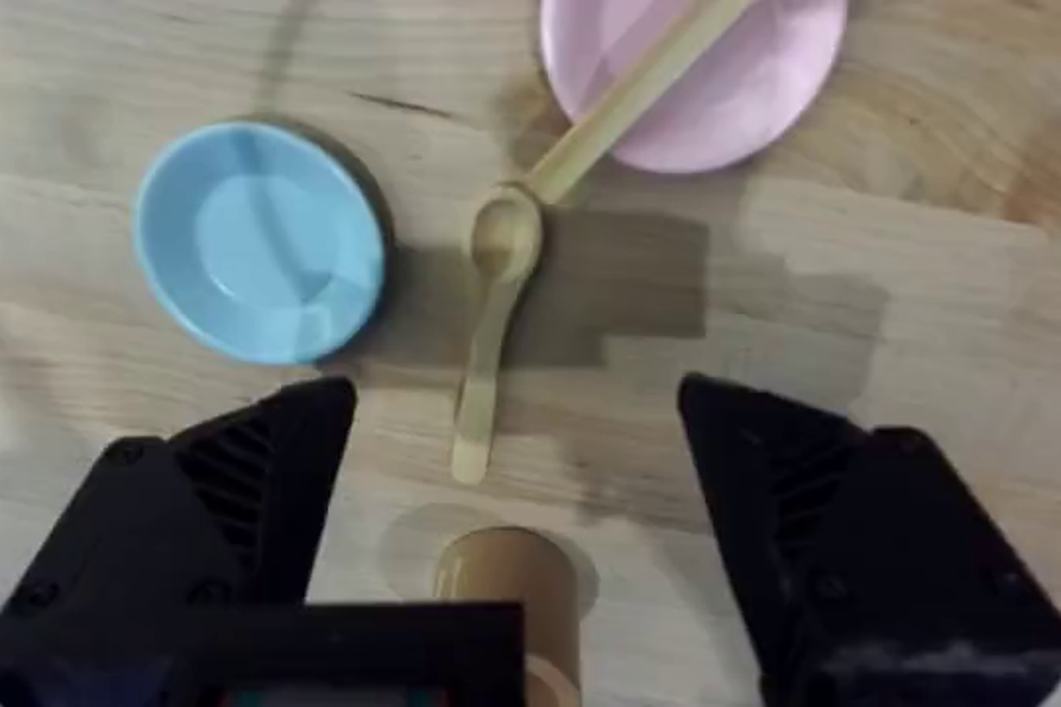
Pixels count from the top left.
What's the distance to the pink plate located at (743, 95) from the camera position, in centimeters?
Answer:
19.9 cm
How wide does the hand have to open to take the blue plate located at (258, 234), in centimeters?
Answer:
7.8 cm
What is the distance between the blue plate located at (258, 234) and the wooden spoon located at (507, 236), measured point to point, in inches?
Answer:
3.1 in
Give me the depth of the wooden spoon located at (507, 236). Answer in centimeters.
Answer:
22.8 cm
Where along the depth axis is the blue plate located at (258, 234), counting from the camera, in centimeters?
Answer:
23.0 cm
